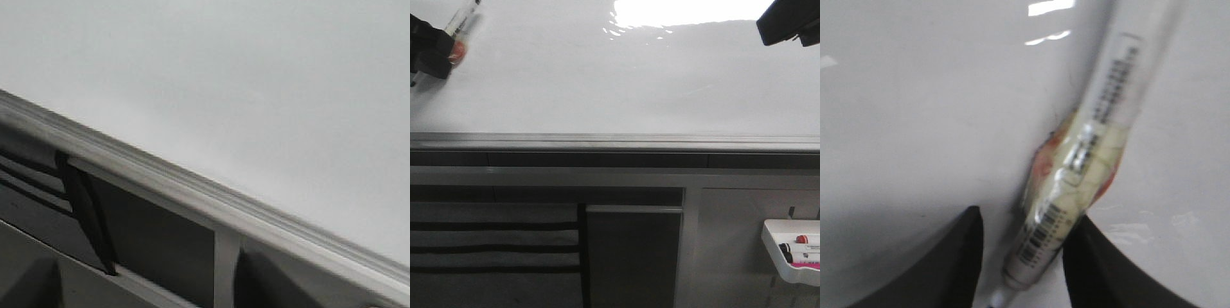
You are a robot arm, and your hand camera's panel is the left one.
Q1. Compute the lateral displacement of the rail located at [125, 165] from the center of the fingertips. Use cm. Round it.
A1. The sideways correction needed to align the end effector with the rail located at [125, 165] is 1 centimetre to the left.

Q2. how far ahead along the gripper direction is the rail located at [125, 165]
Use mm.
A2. Along the gripper's pointing direction, the rail located at [125, 165] lies ahead of the fingertips by 161 millimetres.

